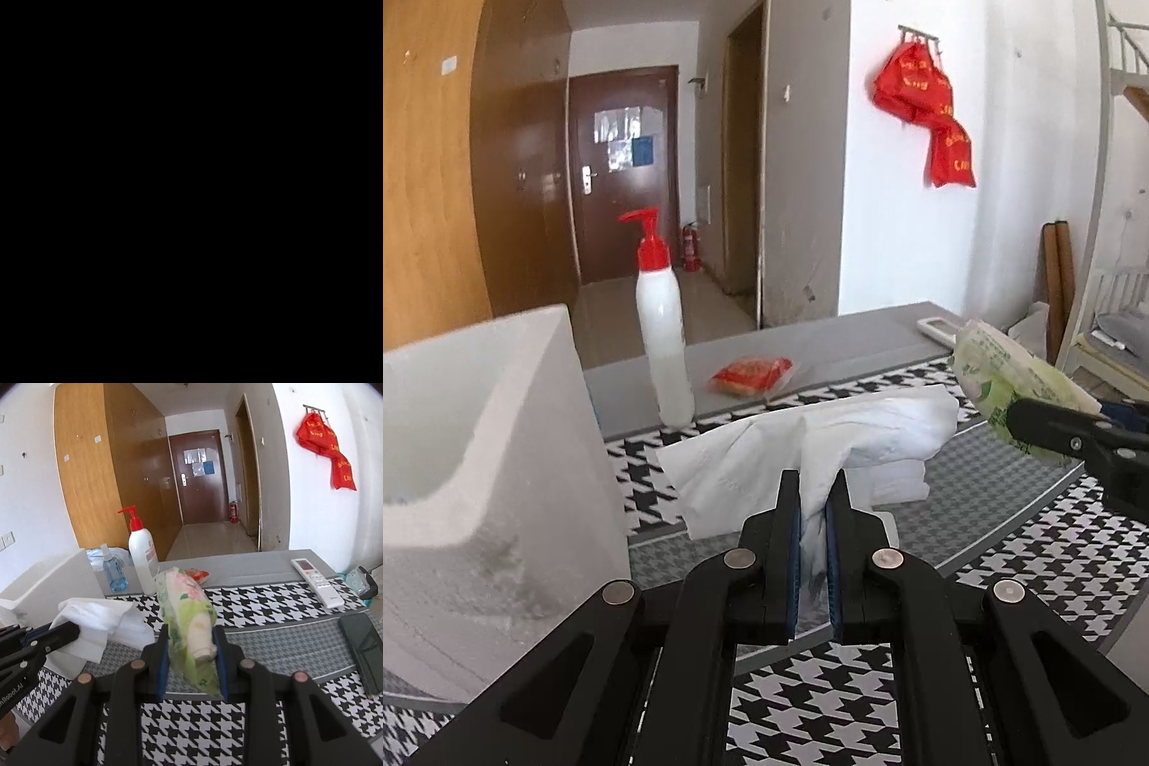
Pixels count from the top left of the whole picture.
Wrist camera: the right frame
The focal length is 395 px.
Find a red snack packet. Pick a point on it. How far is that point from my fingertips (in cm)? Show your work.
Where the fingertips would meet: at (810, 482), depth ≈ 13.1 cm
Red snack packet: at (753, 374), depth ≈ 40.4 cm
Ahead = object depth − fingertip depth = 40.4 − 13.1 = 27.3 cm
Right of the fingertips ≈ -6.0 cm
Down from the fingertips ≈ -4.0 cm
Total distance = √(ahead² + right² + down²) = √(27.3² + (-6.0)² + (-4.0)²) = 28.2 cm
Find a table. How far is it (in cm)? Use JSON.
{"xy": [1013, 549], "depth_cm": 24.3}
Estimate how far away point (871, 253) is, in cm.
144.7
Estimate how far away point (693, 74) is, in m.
2.713
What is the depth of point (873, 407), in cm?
14.3
